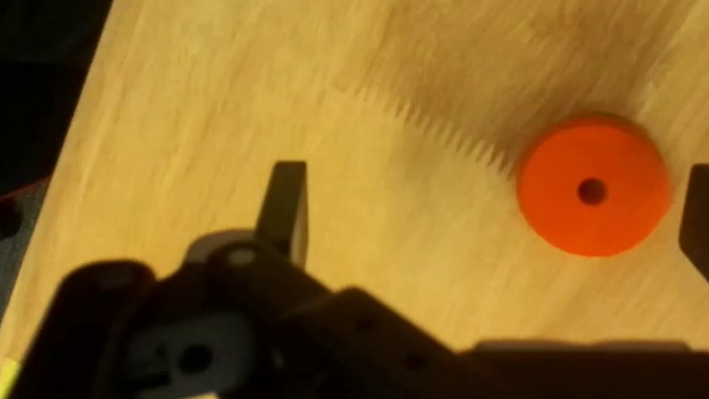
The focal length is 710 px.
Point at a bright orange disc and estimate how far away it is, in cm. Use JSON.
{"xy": [592, 174], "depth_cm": 17.5}
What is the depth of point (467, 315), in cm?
20.4
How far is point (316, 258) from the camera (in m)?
0.211
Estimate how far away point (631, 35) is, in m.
0.176
